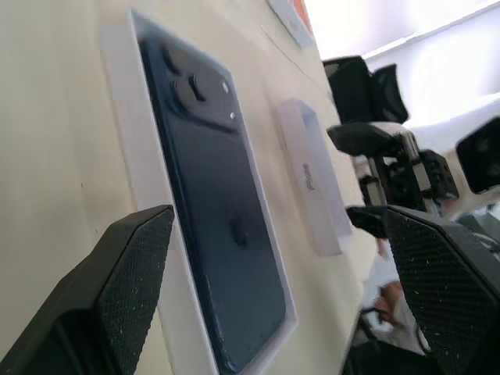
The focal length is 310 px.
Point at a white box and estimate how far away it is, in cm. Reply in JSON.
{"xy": [313, 168], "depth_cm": 34.6}
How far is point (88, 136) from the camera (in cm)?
12.3
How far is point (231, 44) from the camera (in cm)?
28.6
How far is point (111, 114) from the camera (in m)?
0.14
